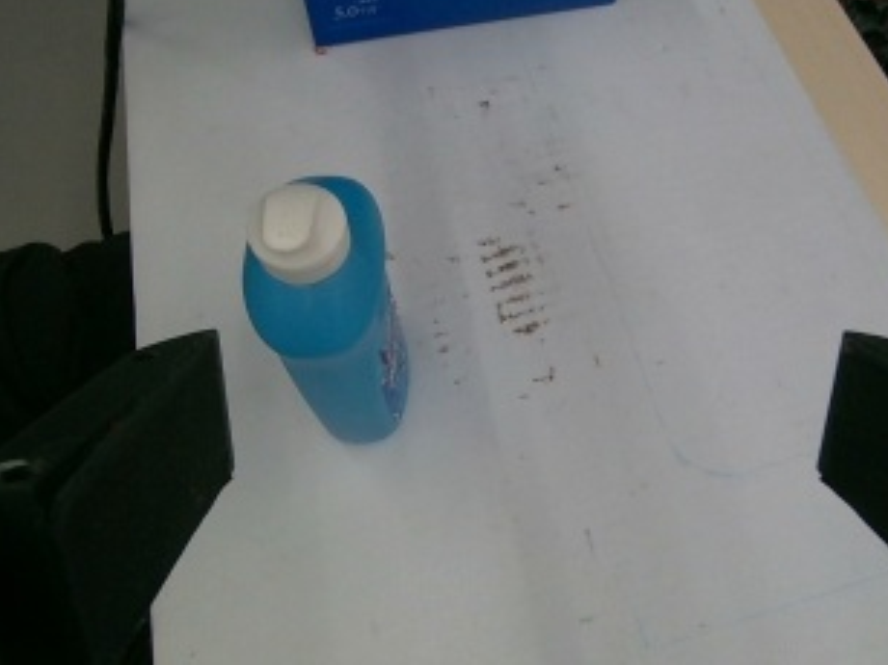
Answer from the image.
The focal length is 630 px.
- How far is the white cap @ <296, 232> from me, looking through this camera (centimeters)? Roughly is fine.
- 19 centimeters
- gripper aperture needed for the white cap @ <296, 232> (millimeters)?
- 32 millimeters
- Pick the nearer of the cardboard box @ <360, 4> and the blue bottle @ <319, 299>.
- The blue bottle
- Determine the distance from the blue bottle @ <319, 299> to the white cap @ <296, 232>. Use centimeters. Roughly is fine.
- 3 centimeters
